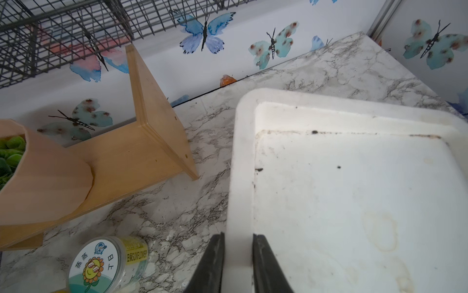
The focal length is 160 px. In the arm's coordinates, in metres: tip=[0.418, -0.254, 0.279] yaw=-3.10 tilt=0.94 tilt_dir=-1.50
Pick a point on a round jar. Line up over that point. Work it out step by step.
Round jar: at (108, 266)
Where the gripper would land: (235, 241)
Offset right in the image ≈ -0.202 m
Offset up in the image ≈ -0.034 m
Image right, in the arm's axes = (cos(yaw), sin(yaw)) = (cos(-3.10), sin(-3.10)) = (-0.999, -0.042)
Image up, in the arm's axes = (-sin(yaw), cos(yaw)) = (0.042, -0.999)
Move = offset right × image right + offset up × image up = -0.202 × (-0.999, -0.042) + (-0.034) × (0.042, -0.999) = (0.200, 0.042) m
Target = tip + move = (0.418, -0.254) + (0.200, 0.042) = (0.618, -0.212) m
Distance to move = √(0.200² + 0.042²) = 0.204 m
Lined up already (within 0.02 m)? 0.204 ≥ 0.02, so no
